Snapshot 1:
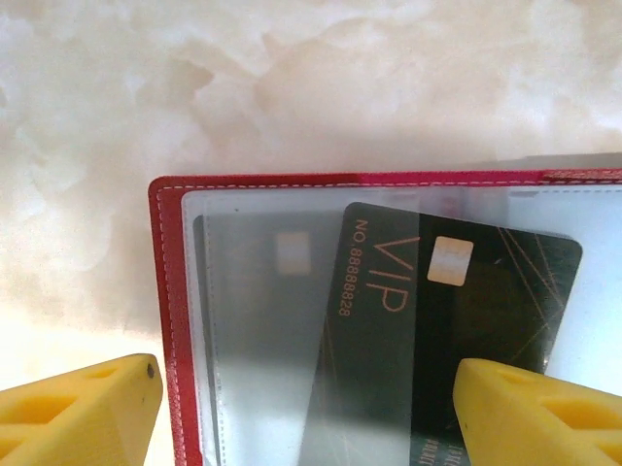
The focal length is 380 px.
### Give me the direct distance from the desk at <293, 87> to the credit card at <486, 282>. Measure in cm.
6.9 centimetres

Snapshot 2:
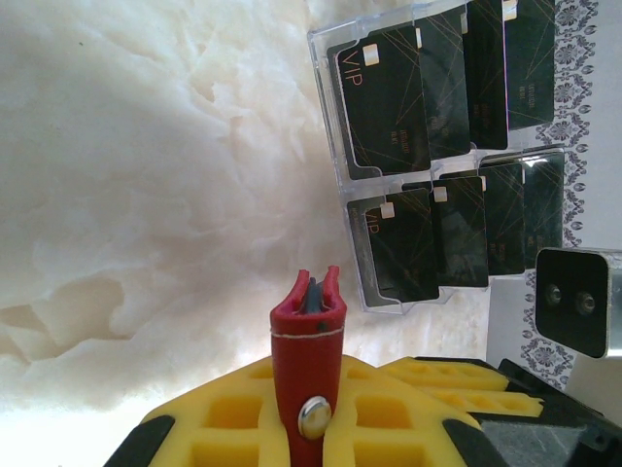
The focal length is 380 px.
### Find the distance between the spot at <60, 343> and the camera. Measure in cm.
The depth is 13.5 centimetres.

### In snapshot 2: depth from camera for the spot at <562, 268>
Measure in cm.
About 16.5 centimetres from the camera.

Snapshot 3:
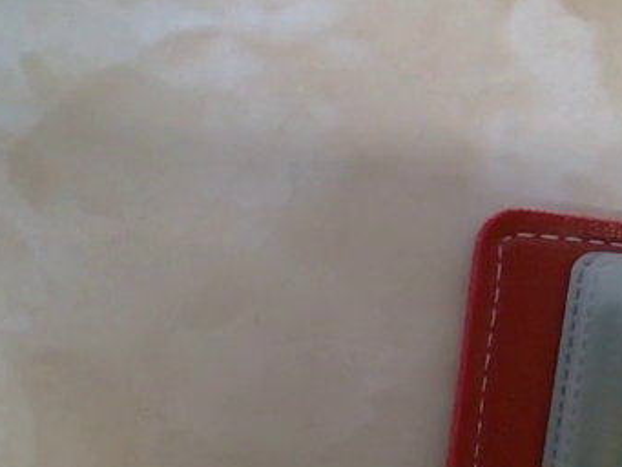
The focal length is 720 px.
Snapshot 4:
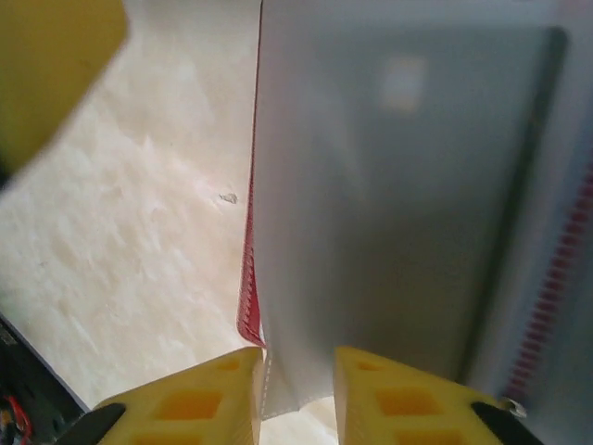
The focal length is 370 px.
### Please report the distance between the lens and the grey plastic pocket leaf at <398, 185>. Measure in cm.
It's roughly 8.9 centimetres from the lens.

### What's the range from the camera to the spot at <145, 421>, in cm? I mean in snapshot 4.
The spot at <145, 421> sits about 6.0 centimetres away.

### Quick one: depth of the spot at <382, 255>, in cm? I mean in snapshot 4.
Approximately 9.5 centimetres.

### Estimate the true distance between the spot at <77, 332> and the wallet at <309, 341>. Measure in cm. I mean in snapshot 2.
I get 11.5 centimetres.

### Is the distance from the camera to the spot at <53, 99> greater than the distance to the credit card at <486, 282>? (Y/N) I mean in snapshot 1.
Y

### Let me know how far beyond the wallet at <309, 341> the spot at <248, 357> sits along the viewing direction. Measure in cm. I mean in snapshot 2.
It's 14.2 centimetres deeper.

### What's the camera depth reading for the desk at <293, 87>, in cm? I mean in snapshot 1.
Roughly 10.0 centimetres.

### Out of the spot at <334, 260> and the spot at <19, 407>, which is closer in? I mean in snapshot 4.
The spot at <334, 260> is in front.

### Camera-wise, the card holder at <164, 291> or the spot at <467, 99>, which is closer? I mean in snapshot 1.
That would be the spot at <467, 99>.

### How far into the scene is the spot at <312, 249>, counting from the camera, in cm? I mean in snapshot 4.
Looks like 10.6 centimetres.

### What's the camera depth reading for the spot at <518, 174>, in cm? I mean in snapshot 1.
It's about 9.2 centimetres away.

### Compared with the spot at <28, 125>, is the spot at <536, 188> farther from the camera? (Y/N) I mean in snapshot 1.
N

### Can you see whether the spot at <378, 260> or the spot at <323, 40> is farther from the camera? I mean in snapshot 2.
The spot at <378, 260> is further away.

